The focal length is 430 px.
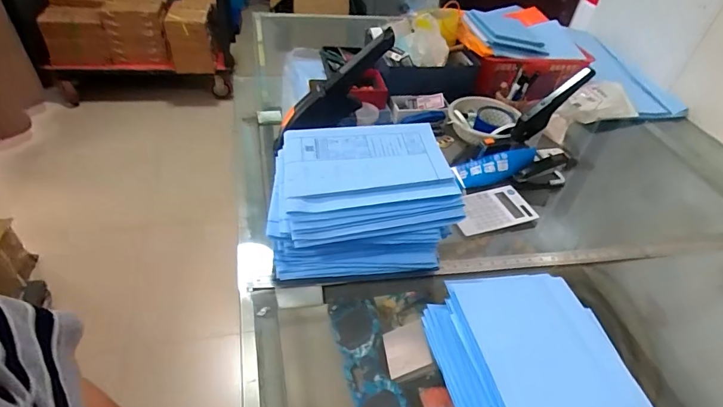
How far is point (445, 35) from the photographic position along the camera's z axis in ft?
4.216

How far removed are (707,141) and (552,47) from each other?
0.564m

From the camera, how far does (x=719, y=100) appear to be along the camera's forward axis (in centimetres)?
129.6

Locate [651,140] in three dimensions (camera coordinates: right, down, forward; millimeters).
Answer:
(942, -204, 1405)

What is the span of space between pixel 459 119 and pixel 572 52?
0.503 meters

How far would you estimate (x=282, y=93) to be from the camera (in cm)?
130.8

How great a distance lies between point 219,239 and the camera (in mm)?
2015

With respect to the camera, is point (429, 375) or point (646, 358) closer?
point (429, 375)

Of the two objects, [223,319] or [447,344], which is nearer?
[447,344]

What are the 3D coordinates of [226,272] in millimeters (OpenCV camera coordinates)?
(-644, 329, 2063)

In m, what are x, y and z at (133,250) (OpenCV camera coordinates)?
(-1.124, 0.234, 2.136)

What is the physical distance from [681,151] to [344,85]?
1.132 meters

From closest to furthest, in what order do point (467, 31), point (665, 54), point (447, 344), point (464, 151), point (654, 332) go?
1. point (447, 344)
2. point (464, 151)
3. point (467, 31)
4. point (665, 54)
5. point (654, 332)

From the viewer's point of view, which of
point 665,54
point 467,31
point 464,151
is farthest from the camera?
point 665,54

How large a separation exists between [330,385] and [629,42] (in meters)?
1.573

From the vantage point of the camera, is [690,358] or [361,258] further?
[690,358]

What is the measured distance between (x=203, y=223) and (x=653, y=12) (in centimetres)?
195.4

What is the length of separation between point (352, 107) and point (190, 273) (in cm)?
148.7

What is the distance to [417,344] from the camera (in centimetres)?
144.1

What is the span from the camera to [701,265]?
4.595ft

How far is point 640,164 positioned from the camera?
1.449 metres

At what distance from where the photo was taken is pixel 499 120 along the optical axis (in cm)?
115.2

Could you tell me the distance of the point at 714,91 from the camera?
4.268 feet
